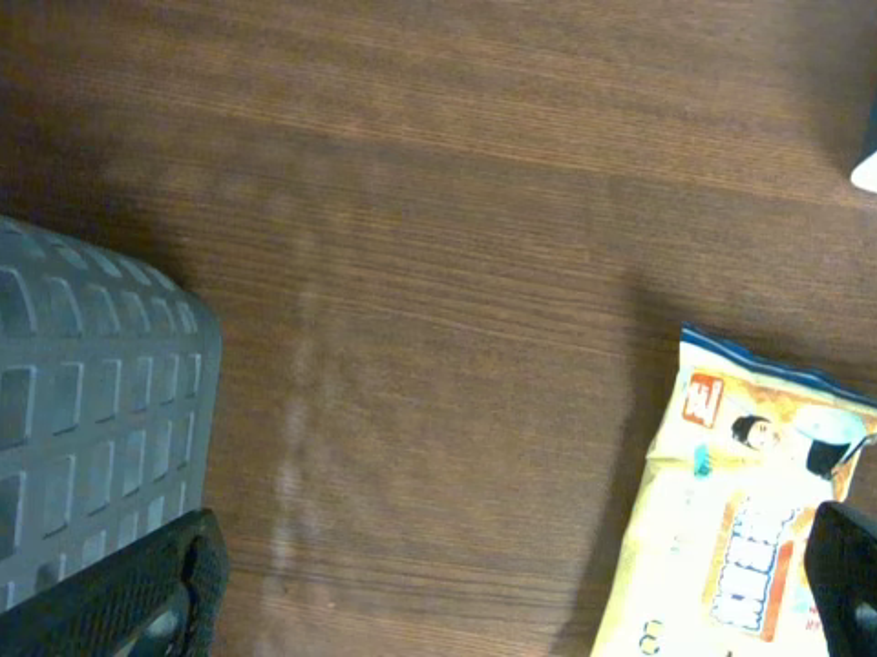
What's the approach distance from the fingertips to the packet at (764, 435)?
a: 183 millimetres
b: 130 millimetres

a

If the gripper moves 70 millimetres in the direction it points, is it still short of the grey basket at (77, 347), or not?
a: Yes
b: No

a

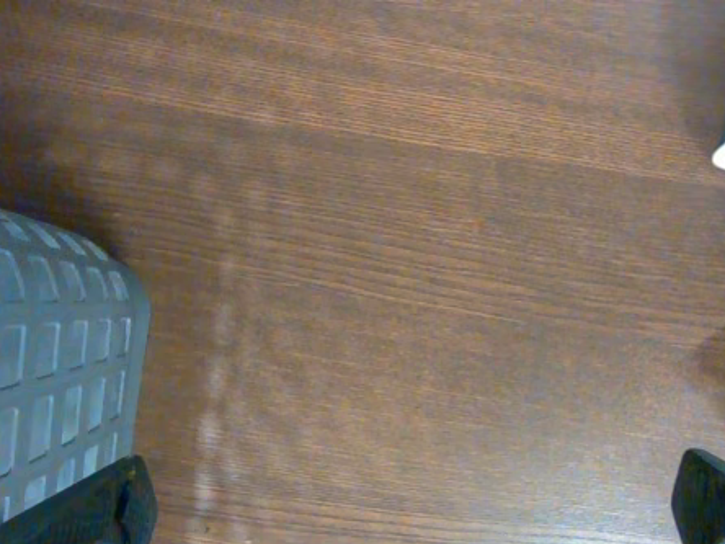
What's the approach distance from the fingertips to the grey basket at (22, 311)?
a: 61 millimetres
b: 113 millimetres
c: 211 millimetres
d: 393 millimetres

b

